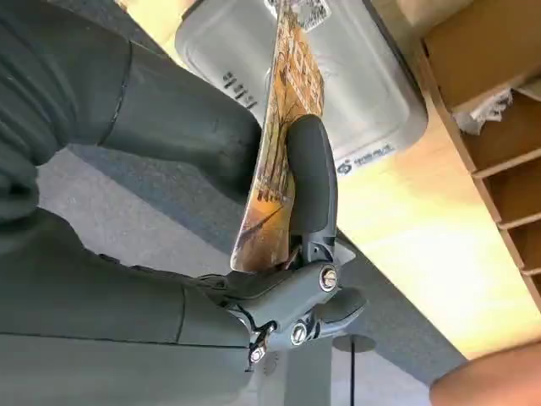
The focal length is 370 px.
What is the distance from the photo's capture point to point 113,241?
1.775 meters

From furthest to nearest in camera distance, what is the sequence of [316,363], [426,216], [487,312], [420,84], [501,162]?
[316,363] > [487,312] > [426,216] > [420,84] > [501,162]

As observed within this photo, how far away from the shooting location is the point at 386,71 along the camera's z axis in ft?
0.575

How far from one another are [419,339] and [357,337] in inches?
14.67

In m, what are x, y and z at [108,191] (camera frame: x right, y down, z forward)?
(-0.646, -0.046, 1.502)

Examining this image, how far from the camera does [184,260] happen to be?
182.3cm

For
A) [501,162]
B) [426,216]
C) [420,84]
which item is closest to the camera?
[501,162]

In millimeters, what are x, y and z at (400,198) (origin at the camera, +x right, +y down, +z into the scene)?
(99, -4, 272)

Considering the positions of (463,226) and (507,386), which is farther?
(507,386)

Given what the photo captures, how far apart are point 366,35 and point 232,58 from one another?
0.066m

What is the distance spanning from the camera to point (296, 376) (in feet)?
3.907

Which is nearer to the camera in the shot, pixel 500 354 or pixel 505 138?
pixel 505 138

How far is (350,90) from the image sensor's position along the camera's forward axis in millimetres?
184

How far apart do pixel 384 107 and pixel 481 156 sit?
0.059 meters

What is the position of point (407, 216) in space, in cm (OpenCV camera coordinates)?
(11.0, 1.0, 28.6)

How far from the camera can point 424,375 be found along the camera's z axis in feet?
8.448

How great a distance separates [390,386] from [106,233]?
2.394 meters

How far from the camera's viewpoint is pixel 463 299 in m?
0.370

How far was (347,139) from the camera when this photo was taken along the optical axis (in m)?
0.207

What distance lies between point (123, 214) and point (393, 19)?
1584mm

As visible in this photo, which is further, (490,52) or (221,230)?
(221,230)

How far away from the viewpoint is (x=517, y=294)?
0.354 meters

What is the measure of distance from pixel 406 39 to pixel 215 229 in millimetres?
1462
